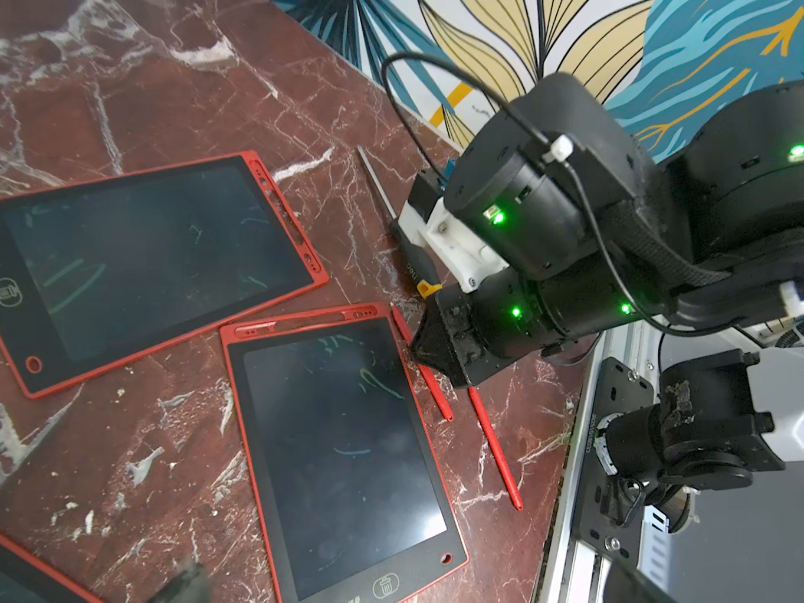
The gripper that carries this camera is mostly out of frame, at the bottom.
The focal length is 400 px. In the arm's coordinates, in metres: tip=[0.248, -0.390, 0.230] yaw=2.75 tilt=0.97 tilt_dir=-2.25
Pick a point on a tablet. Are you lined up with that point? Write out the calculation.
Tablet: pixel (107, 266)
Spot straight below the gripper: (290, 562)
Error right in the image ≈ -0.157 m
Error up in the image ≈ 0.187 m
Image right, in the arm's axes = (cos(yaw), sin(yaw)) = (cos(2.75), sin(2.75)) = (-0.924, 0.382)
Image up, in the arm's axes = (-sin(yaw), cos(yaw)) = (-0.382, -0.924)
Move = error right × image right + error up × image up = -0.157 × (-0.924, 0.382) + 0.187 × (-0.382, -0.924) = (0.074, -0.233) m
New position = tip + move = (0.248, -0.390) + (0.074, -0.233) = (0.322, -0.623) m
Length of the move = √(0.074² + (-0.233)²) = 0.244 m
Lined up (within 0.02 m)? 0.244 ≥ 0.02, so no
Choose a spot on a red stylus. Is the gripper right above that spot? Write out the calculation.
Red stylus: pixel (476, 399)
Spot straight below the gripper: (290, 562)
Error right in the image ≈ 0.155 m
Error up in the image ≈ 0.129 m
Image right, in the arm's axes = (cos(yaw), sin(yaw)) = (cos(2.75), sin(2.75)) = (-0.924, 0.382)
Image up, in the arm's axes = (-sin(yaw), cos(yaw)) = (-0.382, -0.924)
Move = error right × image right + error up × image up = 0.155 × (-0.924, 0.382) + 0.129 × (-0.382, -0.924) = (-0.192, -0.060) m
New position = tip + move = (0.248, -0.390) + (-0.192, -0.060) = (0.056, -0.450) m
Length of the move = √((-0.192)² + (-0.060)²) = 0.201 m
Lined up (within 0.02 m)? 0.201 ≥ 0.02, so no
